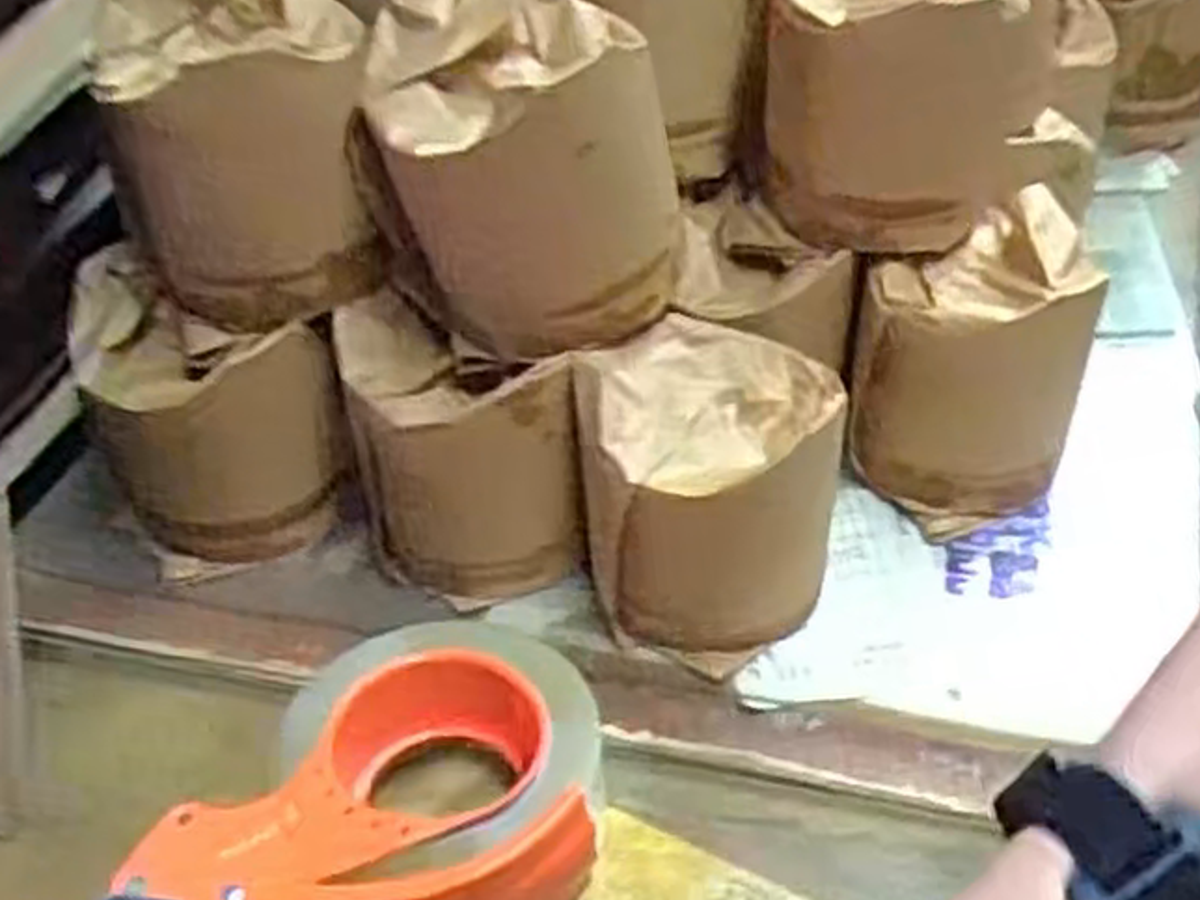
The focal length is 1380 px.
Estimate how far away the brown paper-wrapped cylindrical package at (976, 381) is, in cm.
61.3
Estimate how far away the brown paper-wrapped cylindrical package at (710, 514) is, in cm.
56.4
